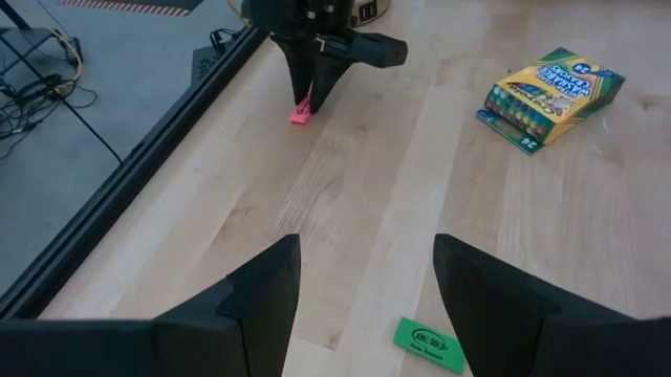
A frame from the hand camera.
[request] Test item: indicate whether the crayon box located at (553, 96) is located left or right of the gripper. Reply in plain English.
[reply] Relative to the gripper, the crayon box located at (553, 96) is on the right.
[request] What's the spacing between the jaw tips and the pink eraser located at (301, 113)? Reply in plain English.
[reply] The pink eraser located at (301, 113) sits 0.301 m from the gripper's fingertips.
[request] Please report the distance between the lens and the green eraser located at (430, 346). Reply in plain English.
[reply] The camera depth at the green eraser located at (430, 346) is 0.230 m.
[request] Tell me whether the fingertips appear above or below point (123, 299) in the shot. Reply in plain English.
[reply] In the shot, the fingertips are above point (123, 299).
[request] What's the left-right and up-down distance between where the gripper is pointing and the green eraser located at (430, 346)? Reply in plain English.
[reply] To aim the arm at the green eraser located at (430, 346), jog it 0.053 m to the right and 0.122 m down.
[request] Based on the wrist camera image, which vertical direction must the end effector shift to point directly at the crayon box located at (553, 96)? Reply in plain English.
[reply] In this camera frame, the fingers aim at the crayon box located at (553, 96) once they move up.
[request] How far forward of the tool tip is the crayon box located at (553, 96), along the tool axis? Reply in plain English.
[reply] Along where the gripper points, the separation between its tips and the crayon box located at (553, 96) is 0.236 m.
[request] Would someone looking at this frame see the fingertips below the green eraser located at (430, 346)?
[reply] No.
